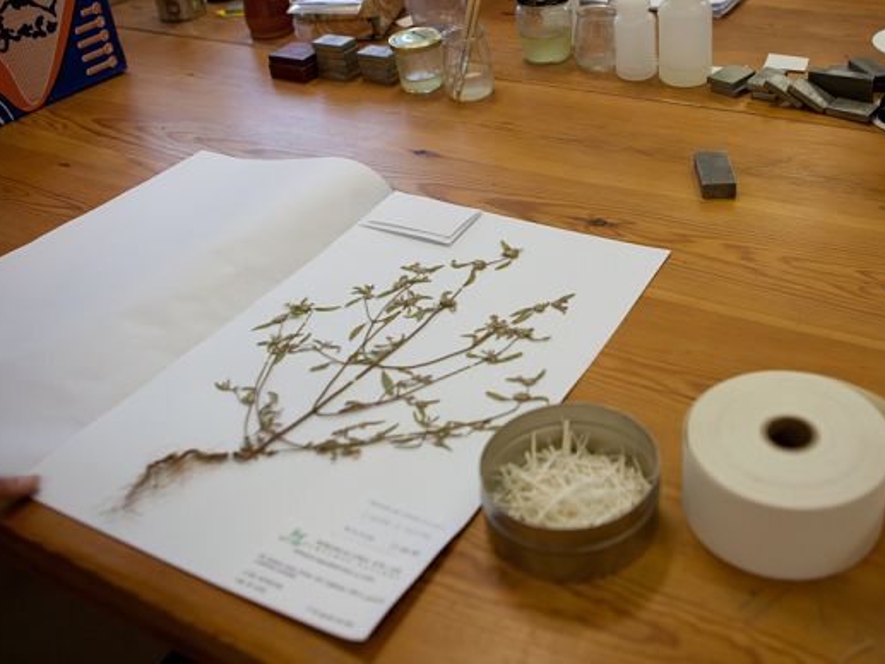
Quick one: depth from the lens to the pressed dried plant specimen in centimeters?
79.3 cm.

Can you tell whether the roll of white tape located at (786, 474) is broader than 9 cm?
Yes.

